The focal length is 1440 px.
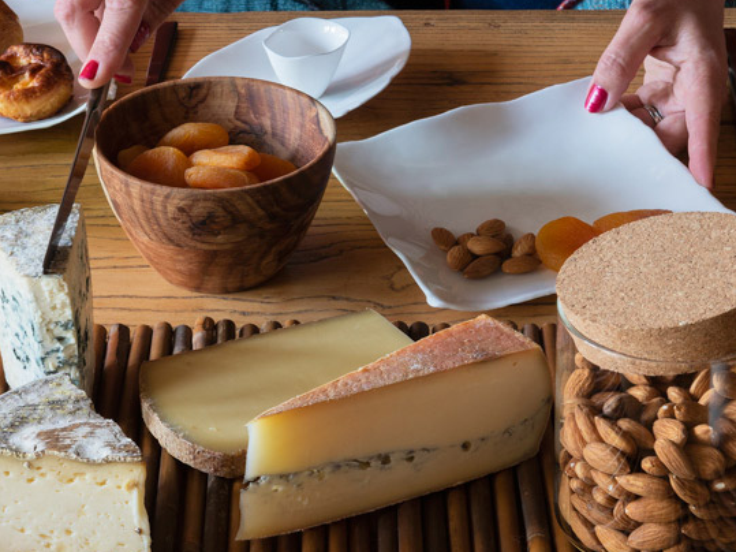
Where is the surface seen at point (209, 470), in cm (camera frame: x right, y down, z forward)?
(-10, 13, 95)

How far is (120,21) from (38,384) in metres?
0.44

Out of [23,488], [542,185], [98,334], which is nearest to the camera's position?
[23,488]

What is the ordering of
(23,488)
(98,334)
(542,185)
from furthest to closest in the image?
1. (542,185)
2. (98,334)
3. (23,488)

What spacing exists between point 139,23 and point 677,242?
24.8 inches

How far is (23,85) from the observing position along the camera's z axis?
1.39 metres

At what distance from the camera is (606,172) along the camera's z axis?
4.32 feet

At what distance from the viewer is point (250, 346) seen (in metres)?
1.01

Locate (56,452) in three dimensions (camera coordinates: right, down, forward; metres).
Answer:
(-0.19, 0.11, 0.85)

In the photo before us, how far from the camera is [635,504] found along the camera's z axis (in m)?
0.85

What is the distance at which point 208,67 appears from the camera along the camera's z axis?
149 cm

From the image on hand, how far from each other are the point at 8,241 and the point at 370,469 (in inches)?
11.8

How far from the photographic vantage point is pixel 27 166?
1.37 m

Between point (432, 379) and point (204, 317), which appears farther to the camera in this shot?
point (204, 317)

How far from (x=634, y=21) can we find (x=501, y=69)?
0.84 feet

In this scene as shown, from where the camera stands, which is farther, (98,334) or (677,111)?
(677,111)

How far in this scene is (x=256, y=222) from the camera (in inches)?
43.6

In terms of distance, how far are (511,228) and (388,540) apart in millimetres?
407

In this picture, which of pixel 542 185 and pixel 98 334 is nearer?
pixel 98 334

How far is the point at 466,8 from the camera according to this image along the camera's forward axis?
2008 millimetres

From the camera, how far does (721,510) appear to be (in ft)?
2.82

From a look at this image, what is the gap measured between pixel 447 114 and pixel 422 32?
0.28 metres

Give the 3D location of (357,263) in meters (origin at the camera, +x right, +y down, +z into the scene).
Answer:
(-0.01, -0.01, 1.23)
